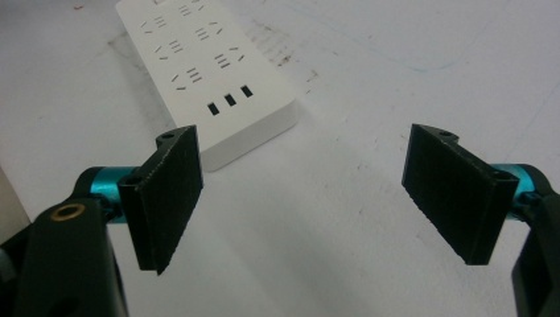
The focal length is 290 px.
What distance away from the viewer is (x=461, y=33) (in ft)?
0.862

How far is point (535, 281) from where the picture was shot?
62 mm

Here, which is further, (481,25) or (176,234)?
(481,25)

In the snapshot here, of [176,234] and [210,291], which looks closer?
[176,234]

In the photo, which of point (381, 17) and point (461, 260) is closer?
point (461, 260)

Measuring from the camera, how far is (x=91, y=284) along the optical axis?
4.9cm

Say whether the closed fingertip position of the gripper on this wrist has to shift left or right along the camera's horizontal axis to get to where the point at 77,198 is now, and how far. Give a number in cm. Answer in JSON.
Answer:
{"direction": "left", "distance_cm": 6.1}

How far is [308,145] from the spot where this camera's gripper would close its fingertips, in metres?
0.111

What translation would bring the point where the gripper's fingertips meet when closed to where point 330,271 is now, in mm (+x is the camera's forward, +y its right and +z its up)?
(64, 23, -63)

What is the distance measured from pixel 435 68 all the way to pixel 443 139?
19.0 cm

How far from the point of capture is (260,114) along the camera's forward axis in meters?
0.202

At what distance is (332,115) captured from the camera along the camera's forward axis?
23.2 cm

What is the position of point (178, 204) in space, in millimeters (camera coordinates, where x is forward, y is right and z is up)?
(92, -32, -15)

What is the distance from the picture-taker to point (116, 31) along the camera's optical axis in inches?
12.43

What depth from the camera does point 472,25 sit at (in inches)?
10.48

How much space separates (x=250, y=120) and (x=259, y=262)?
0.094m

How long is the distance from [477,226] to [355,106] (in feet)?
0.554

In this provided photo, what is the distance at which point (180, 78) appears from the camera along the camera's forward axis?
0.228 metres

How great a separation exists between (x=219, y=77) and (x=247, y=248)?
13.0cm

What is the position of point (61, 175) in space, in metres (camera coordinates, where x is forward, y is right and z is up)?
(0.231, -0.177, -0.014)

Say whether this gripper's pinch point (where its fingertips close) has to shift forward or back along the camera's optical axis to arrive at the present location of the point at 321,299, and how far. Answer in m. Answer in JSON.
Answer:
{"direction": "forward", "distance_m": 0.057}

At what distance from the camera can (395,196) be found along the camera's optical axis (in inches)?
7.69

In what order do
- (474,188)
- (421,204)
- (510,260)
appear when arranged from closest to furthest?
(474,188)
(421,204)
(510,260)

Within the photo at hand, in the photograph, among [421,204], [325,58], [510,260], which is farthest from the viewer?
[325,58]

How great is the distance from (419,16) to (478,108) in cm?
11.8

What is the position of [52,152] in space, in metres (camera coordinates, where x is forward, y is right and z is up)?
(0.243, -0.194, 0.005)

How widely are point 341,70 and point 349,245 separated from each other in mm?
152
